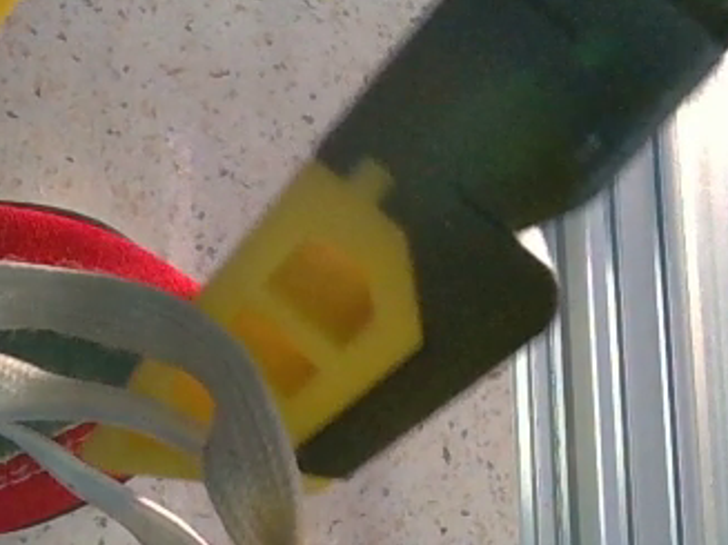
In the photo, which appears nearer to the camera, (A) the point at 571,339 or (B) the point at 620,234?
(A) the point at 571,339

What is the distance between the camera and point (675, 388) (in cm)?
34.7

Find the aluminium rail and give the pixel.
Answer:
(615, 370)

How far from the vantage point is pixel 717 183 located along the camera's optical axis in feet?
1.254

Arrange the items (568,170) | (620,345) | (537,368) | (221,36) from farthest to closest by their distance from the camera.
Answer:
1. (620,345)
2. (537,368)
3. (221,36)
4. (568,170)

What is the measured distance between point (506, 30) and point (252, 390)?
0.039 meters

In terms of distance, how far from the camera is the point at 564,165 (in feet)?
0.239

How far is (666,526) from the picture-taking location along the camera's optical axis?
0.333m

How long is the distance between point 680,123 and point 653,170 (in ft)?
0.091

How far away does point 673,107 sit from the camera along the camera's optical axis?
0.072 meters

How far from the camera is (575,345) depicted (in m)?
0.315

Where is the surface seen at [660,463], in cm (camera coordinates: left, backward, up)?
(-11.1, -33.6, -7.2)

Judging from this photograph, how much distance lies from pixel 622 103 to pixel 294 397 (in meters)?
0.044

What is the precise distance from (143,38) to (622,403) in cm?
21.5

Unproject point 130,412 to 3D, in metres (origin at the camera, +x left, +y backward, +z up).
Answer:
(0.028, -0.100, -0.017)

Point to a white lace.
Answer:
(239, 412)

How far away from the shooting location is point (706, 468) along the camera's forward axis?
35.1cm

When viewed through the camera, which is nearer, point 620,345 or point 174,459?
point 174,459

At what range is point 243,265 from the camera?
0.086 meters
